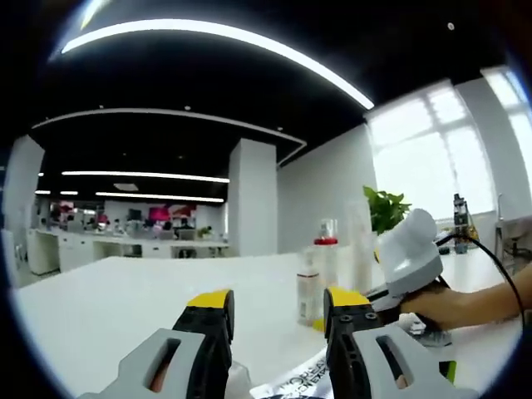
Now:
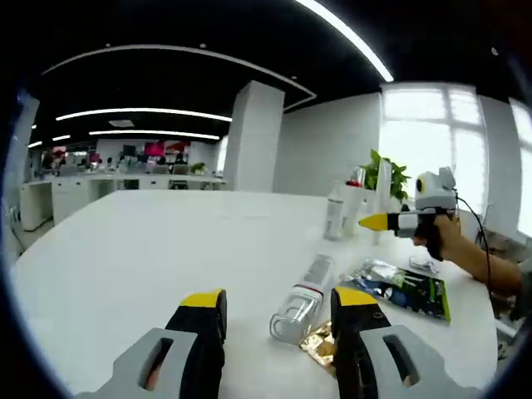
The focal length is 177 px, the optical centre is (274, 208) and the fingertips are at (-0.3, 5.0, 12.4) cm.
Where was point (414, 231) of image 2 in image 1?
[393, 306]
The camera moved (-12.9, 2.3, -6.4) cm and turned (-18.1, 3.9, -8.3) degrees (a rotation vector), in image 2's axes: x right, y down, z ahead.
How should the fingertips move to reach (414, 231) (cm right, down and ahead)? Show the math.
In image 1: (393, 306)
Lens distortion: too large to triangulate
Estimated depth ≈ 20.2 cm
Right of the camera ≈ 21.0 cm
Down from the camera ≈ 3.4 cm
Offset = (right, down, depth) - fingertips = (21.0, 3.4, 20.2) - (-0.3, 5.0, 12.4) = (21.3, -1.6, 7.8) cm
Is that point where the fingertips would close? no
